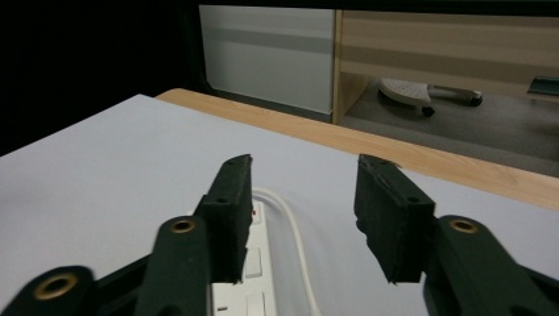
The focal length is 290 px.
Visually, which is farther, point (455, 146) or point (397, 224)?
point (455, 146)

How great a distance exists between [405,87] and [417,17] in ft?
2.162

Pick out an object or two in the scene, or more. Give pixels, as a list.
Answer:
- strip (247, 263)

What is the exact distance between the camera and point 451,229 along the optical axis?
0.066m

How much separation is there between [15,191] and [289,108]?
1.437 m

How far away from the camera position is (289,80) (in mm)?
1649

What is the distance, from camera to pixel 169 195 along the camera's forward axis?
37.2cm

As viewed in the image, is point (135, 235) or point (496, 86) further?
point (496, 86)

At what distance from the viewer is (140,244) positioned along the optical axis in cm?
31.1

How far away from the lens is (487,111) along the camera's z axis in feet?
5.539

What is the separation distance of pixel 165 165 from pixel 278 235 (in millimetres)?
217

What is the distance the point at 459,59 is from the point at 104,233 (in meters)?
1.385

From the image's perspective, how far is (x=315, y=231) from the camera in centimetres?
31.1

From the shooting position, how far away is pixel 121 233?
32.5 centimetres

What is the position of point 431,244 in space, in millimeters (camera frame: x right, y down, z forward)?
(38, 21, 70)

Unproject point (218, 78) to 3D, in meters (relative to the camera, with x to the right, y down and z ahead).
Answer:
(-0.405, -0.530, 1.910)

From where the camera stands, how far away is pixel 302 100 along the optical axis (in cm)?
167.7
